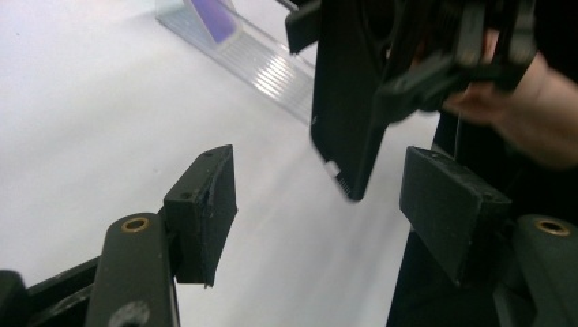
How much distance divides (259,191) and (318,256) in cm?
8.4

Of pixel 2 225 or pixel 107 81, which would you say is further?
pixel 107 81

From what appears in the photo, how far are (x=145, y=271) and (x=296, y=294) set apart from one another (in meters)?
0.219

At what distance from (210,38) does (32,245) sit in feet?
0.997

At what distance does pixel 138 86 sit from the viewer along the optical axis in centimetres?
30.9

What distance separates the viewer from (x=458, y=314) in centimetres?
30.2

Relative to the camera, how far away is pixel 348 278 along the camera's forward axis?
280 millimetres

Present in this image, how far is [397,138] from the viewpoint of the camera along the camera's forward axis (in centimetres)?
43.5

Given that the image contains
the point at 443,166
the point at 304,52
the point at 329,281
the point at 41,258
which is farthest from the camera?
the point at 304,52

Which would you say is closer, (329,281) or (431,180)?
(431,180)

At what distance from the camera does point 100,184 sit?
240 millimetres

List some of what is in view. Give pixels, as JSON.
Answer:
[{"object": "case", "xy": [348, 102]}]

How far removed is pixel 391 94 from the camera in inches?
5.28

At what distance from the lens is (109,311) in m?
0.047

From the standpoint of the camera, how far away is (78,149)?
0.250 meters

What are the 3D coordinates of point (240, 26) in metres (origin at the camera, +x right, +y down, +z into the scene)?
(-0.072, -0.203, 0.435)

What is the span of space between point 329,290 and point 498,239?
0.719 feet

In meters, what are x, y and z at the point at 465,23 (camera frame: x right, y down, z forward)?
(0.090, -0.071, 0.149)
